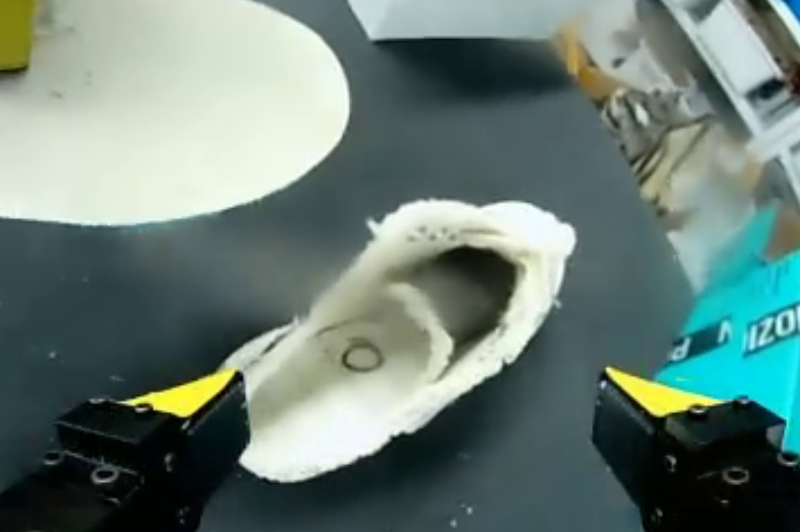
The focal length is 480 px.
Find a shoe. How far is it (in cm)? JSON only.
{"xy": [402, 332], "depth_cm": 27.1}
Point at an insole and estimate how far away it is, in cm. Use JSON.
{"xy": [41, 109], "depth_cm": 9.9}
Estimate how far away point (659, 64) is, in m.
2.03
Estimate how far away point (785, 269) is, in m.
0.40
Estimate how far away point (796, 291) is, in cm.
34.5
